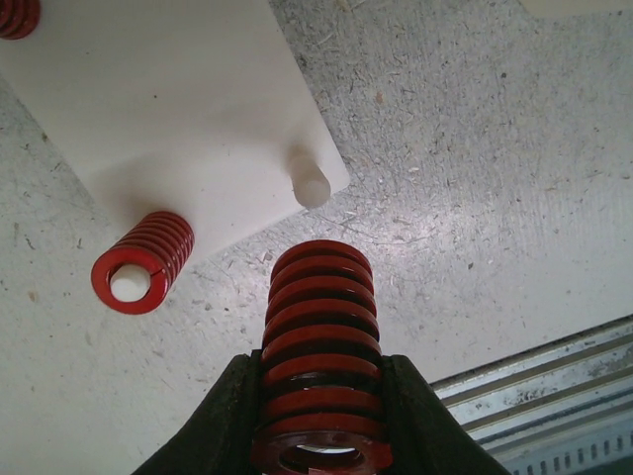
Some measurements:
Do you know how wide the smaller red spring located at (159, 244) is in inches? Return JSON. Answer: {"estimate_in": 1.1}
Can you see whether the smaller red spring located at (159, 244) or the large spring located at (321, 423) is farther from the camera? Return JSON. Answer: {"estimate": "smaller red spring"}
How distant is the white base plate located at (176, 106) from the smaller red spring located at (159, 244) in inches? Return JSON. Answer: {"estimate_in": 2.6}
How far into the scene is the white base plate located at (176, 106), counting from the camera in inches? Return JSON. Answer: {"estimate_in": 7.1}
